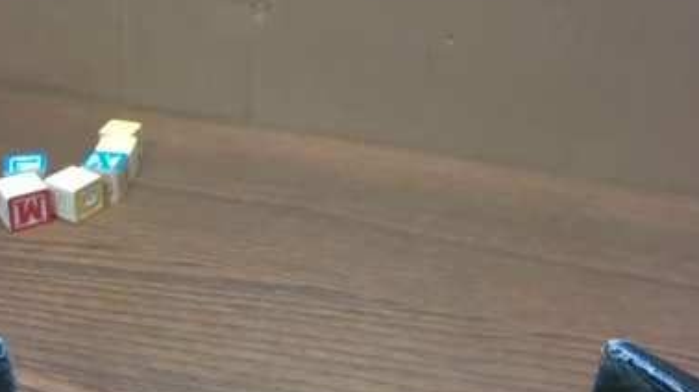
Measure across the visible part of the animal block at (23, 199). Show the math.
Physical size ≈ 4.0 cm
Edge pixels: (17, 174), (30, 226)
Size in the image = √((30 − 17)² + (226 − 174)²) = 54 px
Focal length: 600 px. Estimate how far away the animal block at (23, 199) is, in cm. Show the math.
Depth = focal length × physical size ÷ size in the image = 600 × 4.0 ÷ 54 = 44.4 cm
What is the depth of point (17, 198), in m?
0.428
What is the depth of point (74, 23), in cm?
65.2
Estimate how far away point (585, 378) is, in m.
0.352
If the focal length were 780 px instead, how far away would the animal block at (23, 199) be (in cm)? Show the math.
Depth = focal length × physical size ÷ size in the image = 780 × 4.0 ÷ 54 = 57.8 cm
